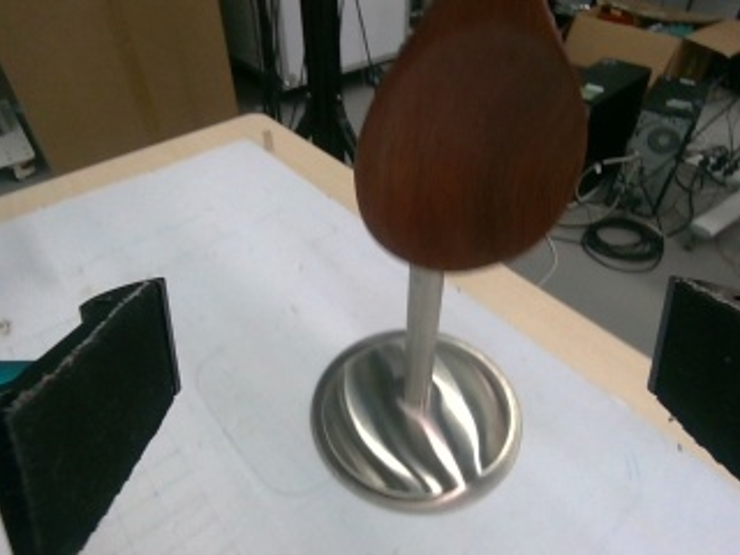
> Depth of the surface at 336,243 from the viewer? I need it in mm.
505 mm
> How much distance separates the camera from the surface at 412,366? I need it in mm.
318 mm
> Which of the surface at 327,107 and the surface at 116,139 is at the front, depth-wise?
the surface at 327,107
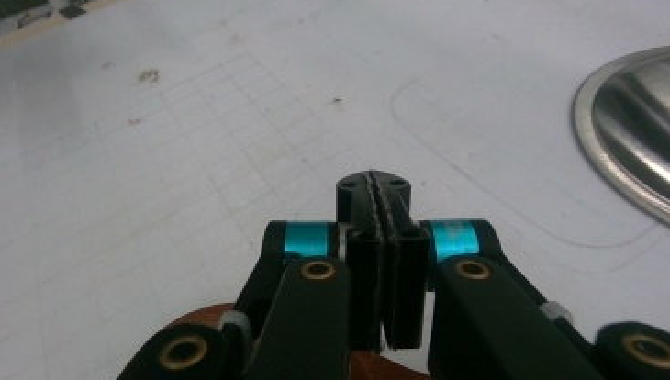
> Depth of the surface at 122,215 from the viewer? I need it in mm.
210 mm
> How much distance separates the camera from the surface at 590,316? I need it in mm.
142 mm
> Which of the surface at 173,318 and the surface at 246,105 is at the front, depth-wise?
the surface at 173,318
